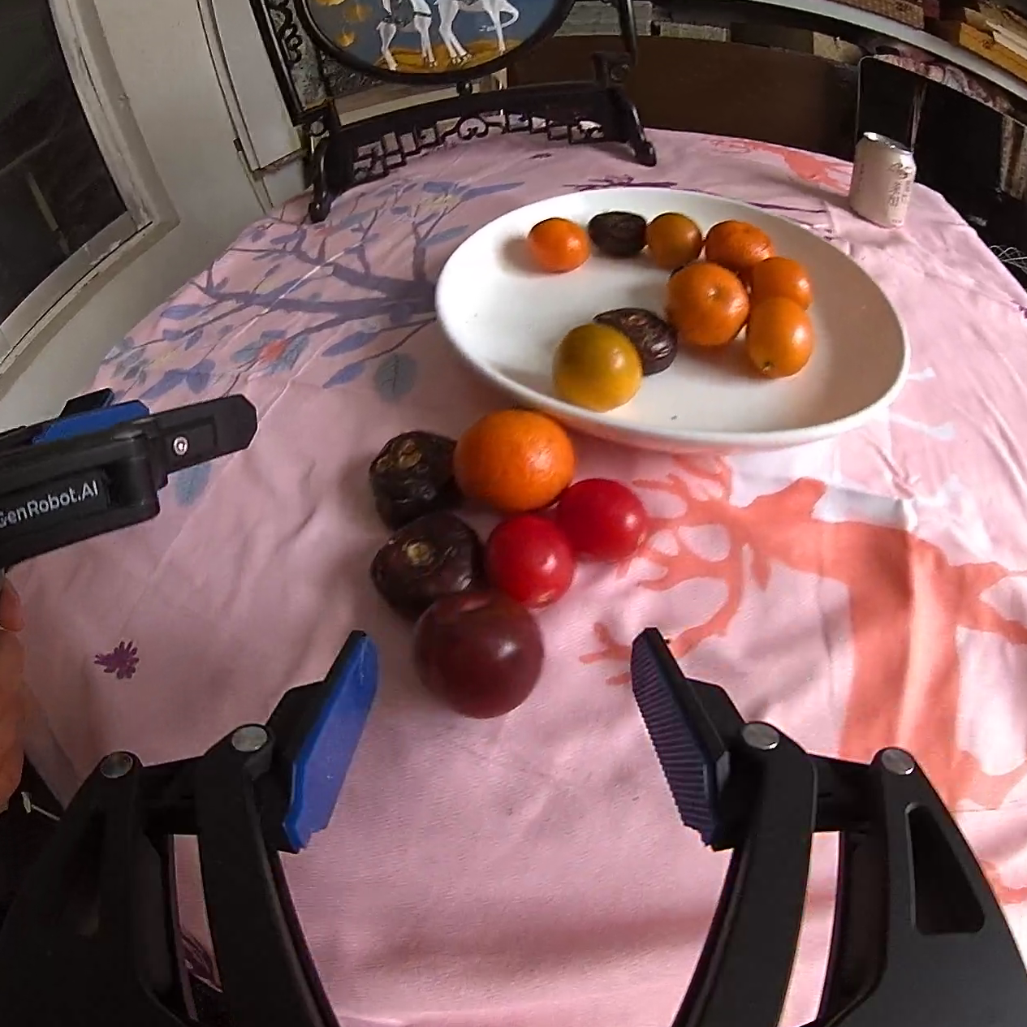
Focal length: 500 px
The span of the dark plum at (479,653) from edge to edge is 4 cm.
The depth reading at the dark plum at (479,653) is 13 cm.
